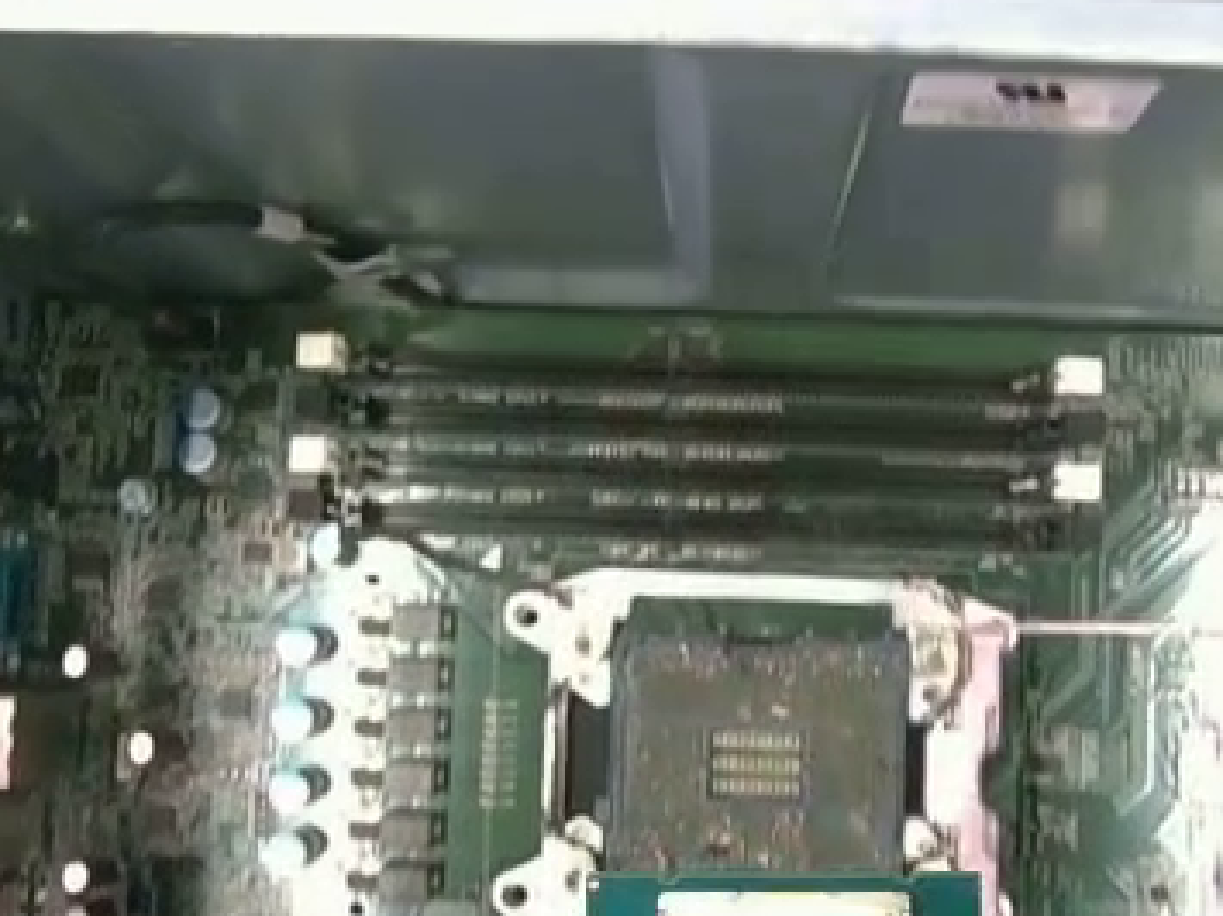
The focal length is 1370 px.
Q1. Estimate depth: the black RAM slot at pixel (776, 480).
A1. 279 millimeters

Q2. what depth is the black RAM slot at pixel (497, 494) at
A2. 279 millimeters

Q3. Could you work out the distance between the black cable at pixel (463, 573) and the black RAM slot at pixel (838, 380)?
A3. 86 millimeters

